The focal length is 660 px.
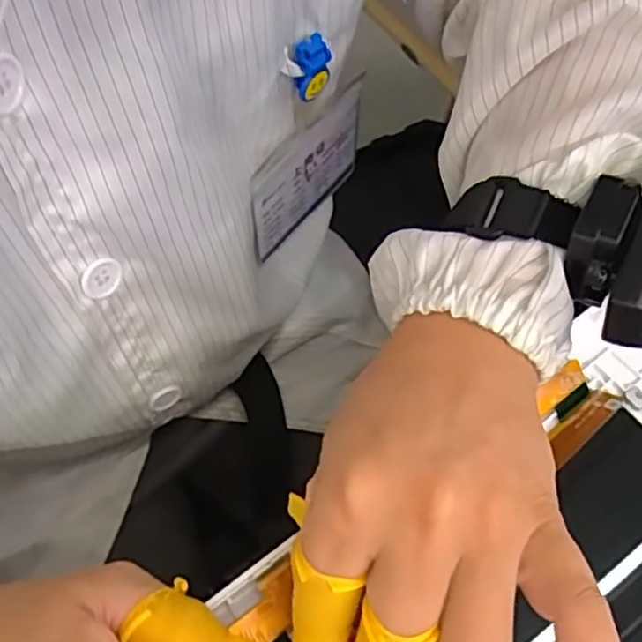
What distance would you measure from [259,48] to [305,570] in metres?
0.209

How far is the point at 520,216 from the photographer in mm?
246

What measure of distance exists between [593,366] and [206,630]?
219mm

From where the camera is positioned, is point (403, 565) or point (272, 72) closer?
point (403, 565)

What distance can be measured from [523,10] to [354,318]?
0.984ft

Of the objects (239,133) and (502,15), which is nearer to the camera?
(502,15)

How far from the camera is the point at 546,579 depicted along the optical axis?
0.188 meters

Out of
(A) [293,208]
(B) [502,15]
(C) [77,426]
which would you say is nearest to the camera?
(B) [502,15]

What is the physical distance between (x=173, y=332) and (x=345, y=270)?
238mm

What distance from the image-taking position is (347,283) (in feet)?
1.786

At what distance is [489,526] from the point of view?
18.9 cm

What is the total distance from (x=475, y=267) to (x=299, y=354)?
287 millimetres

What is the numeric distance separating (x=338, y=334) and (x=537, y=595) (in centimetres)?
34.9

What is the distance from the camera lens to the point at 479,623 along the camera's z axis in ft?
0.592

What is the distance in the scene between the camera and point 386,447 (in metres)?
0.197

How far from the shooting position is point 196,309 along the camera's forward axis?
339 millimetres

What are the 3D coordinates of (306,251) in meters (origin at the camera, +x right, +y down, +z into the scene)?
(-0.010, -0.046, 0.435)

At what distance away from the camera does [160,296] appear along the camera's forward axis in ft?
1.059

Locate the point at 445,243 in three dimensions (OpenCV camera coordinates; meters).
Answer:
(0.047, -0.029, 0.247)

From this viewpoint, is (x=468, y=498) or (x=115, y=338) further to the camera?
(x=115, y=338)

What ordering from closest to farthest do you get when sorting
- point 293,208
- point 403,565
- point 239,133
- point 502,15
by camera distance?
point 403,565 → point 502,15 → point 239,133 → point 293,208

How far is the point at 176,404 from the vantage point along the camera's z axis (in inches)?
15.11

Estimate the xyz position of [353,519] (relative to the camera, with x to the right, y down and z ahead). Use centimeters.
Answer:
(0.9, 5.8, 19.2)
